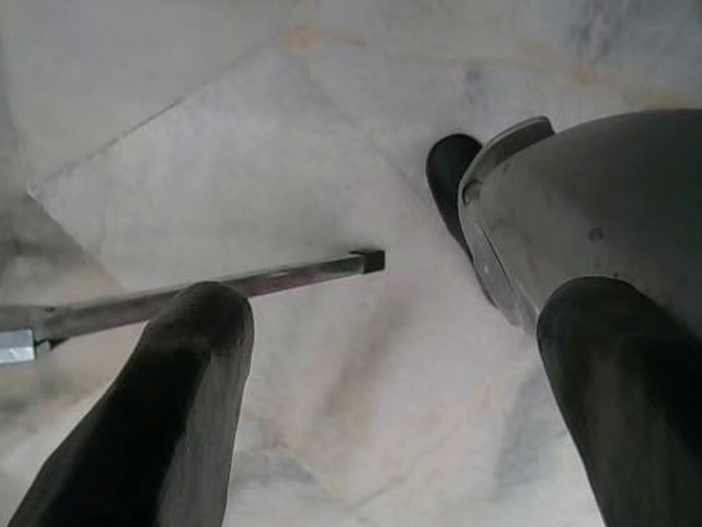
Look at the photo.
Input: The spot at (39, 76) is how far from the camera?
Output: ~24.3 inches
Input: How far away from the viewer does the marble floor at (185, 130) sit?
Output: ~24.1 inches
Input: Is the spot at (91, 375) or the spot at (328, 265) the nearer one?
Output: the spot at (328, 265)
